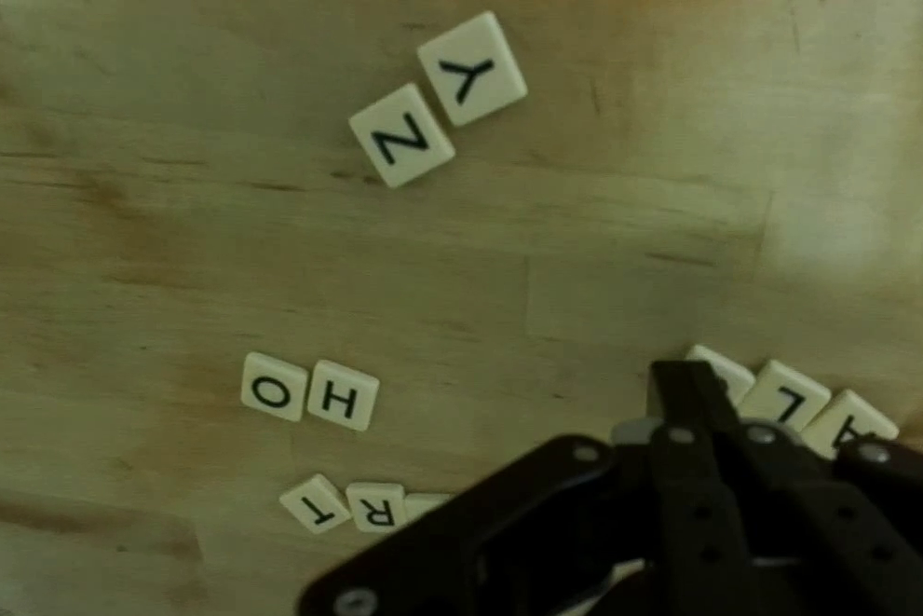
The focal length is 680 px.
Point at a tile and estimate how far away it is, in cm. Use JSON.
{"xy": [468, 59], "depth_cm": 14.8}
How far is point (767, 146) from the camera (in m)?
0.152
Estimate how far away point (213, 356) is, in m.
0.204
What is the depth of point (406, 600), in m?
0.086
